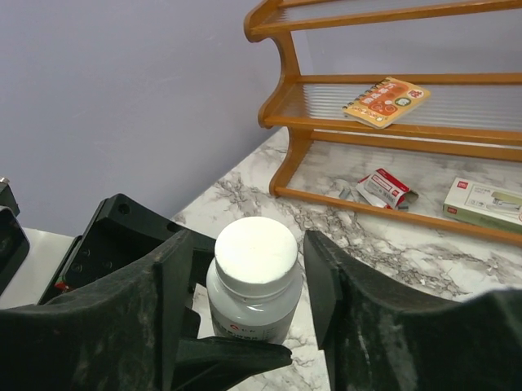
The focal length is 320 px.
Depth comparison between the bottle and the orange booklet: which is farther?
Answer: The more distant is the orange booklet.
